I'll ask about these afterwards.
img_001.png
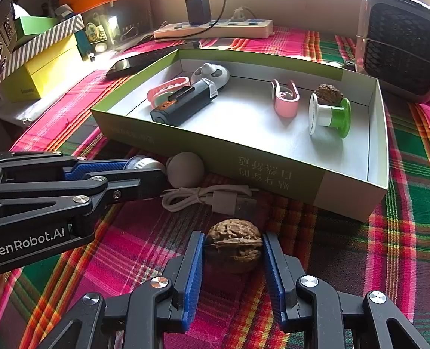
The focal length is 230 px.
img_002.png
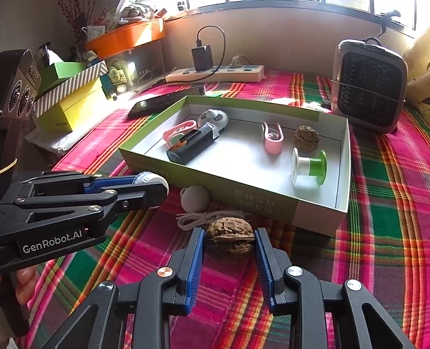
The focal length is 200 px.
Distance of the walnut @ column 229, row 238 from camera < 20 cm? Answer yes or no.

Yes.

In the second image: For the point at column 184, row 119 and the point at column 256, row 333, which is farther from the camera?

The point at column 184, row 119.

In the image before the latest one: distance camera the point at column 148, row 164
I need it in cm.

14.1 cm.

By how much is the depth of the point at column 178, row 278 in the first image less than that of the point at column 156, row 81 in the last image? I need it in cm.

47.9 cm.

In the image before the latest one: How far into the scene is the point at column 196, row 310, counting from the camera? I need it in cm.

10.5 cm.

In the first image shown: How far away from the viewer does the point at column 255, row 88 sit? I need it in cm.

23.1 cm.

